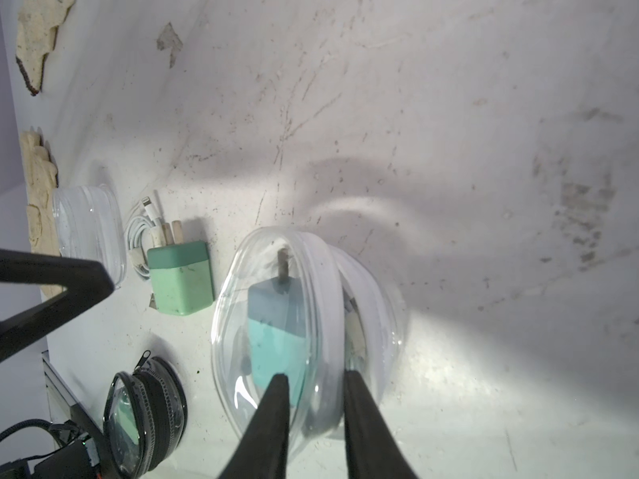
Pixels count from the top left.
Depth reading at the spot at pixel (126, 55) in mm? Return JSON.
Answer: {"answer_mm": 228}
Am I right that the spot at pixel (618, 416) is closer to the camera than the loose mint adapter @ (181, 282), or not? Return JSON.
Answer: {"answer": true}
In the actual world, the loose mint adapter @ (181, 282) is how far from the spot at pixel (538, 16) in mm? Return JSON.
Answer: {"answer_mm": 209}
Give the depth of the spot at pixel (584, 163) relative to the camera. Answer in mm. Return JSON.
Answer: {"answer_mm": 87}
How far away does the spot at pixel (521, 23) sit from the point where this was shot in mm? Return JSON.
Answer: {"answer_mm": 90}
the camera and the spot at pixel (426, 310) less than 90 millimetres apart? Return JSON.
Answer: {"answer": false}
